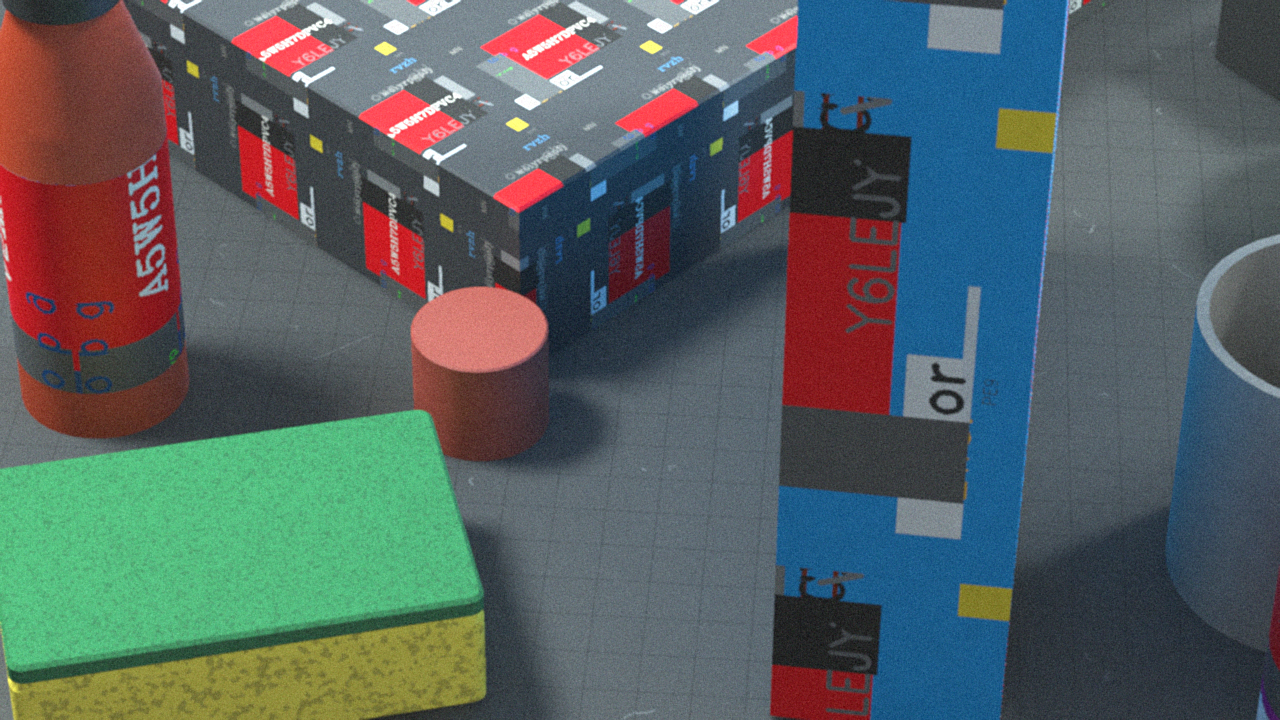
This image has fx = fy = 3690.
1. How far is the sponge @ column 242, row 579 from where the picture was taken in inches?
~34.0 inches
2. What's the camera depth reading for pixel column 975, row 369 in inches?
~31.7 inches
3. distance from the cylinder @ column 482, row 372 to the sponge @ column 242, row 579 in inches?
~3.9 inches
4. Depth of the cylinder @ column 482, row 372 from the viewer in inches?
~36.7 inches
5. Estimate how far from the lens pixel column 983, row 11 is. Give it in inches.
~29.4 inches
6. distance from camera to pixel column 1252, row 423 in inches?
~33.9 inches
